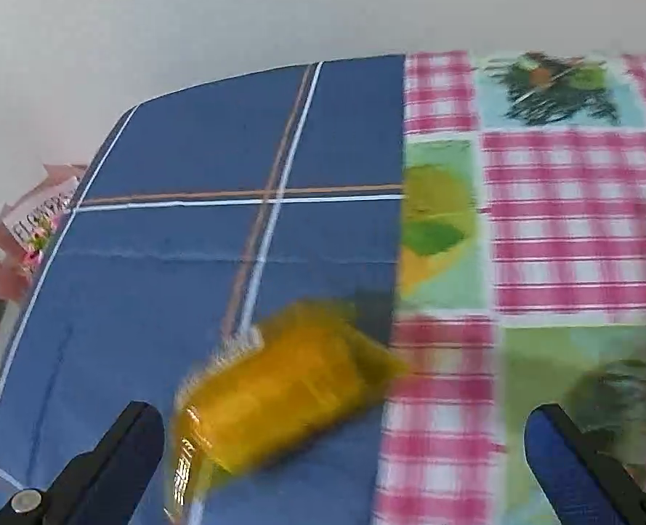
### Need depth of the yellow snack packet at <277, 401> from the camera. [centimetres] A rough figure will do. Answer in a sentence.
It's roughly 17 cm from the lens.

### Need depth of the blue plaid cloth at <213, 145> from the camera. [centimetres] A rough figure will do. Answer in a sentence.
It's roughly 33 cm from the lens.

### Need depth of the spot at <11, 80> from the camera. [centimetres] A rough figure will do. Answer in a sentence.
It's roughly 45 cm from the lens.

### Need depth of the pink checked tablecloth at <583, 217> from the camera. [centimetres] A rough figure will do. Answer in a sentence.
It's roughly 21 cm from the lens.

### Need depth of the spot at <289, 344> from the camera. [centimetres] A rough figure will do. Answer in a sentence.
It's roughly 17 cm from the lens.

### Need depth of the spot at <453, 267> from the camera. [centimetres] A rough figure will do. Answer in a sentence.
It's roughly 22 cm from the lens.

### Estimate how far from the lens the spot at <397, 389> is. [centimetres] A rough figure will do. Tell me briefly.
Estimated at 19 cm.

